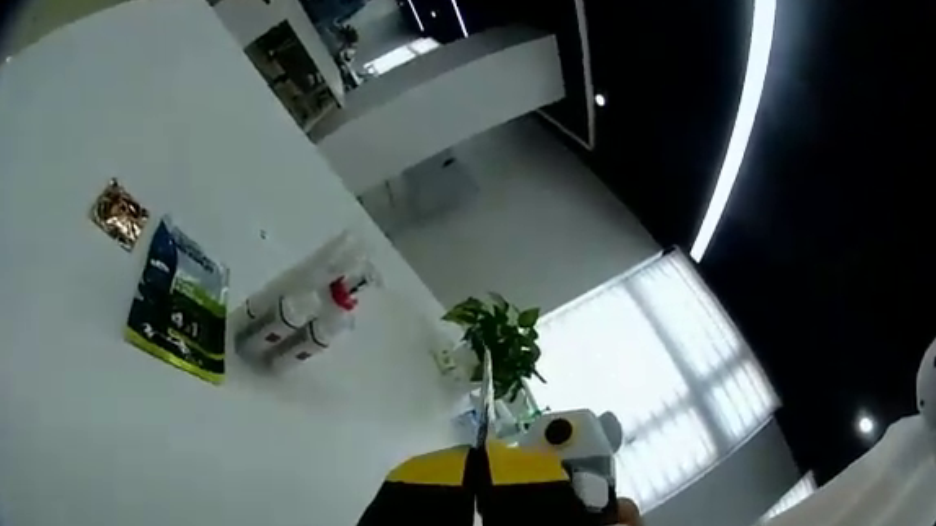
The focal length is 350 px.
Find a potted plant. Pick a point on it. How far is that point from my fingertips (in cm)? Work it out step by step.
Where the fingertips would meet: pixel (465, 421), depth ≈ 12.4 cm
Potted plant: pixel (512, 352), depth ≈ 106.7 cm
Forward = object depth - fingertip depth = 106.7 - 12.4 = 94.3 cm
Right of the fingertips ≈ 13.0 cm
Down from the fingertips ≈ 15.1 cm
Total distance = √(forward² + right² + down²) = √(94.3² + 13.0² + 15.1²) = 96.4 cm
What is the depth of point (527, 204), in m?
3.139
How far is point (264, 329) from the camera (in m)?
0.295
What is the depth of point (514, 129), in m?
3.659
